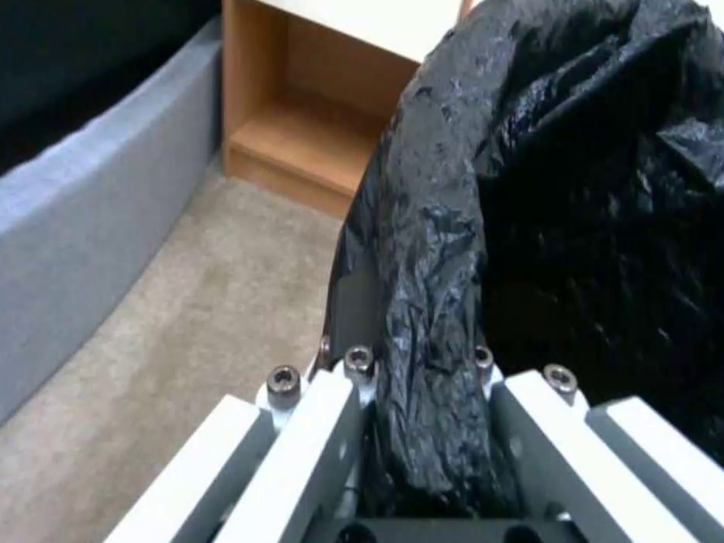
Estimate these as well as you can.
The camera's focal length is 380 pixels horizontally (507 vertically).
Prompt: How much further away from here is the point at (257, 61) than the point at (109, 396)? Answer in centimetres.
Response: The gap is 31.7 cm.

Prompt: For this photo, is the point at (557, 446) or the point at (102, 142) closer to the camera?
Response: The nearer one is the point at (557, 446).

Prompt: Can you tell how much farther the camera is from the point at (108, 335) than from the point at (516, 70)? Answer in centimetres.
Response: 36.6 cm, approximately.

